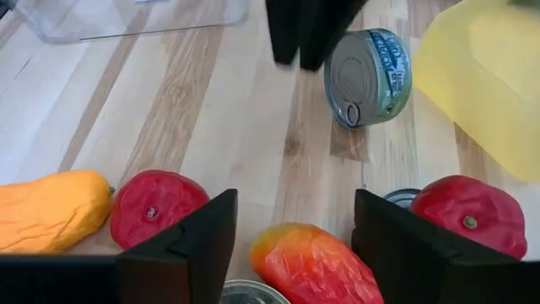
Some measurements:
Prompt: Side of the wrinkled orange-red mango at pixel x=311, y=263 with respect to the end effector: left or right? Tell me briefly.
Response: To grasp the wrinkled orange-red mango at pixel x=311, y=263, the jaws have to slide right.

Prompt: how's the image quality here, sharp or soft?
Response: It's a bit soft and low-res, but the objects are still easy to make out.

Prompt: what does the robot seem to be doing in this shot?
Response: picking up items from a tabletop

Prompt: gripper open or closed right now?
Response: open, fingers apart

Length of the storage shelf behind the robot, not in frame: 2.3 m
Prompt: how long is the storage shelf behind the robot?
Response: The storage shelf is 2.3 m long.

